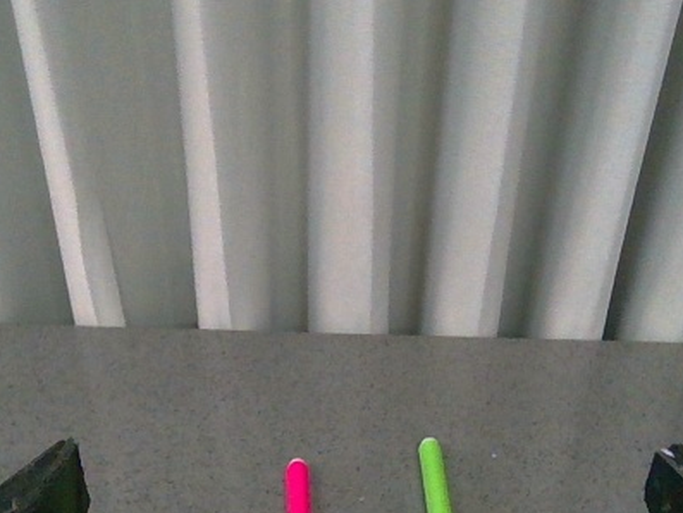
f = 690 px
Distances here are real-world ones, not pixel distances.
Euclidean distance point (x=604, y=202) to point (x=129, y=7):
42.3 cm.
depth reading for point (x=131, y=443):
49.7 cm.
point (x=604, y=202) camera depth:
59.7 cm.
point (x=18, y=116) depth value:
61.7 cm.
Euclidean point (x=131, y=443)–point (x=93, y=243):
20.2 cm.
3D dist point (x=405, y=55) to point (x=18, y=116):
35.0 cm.
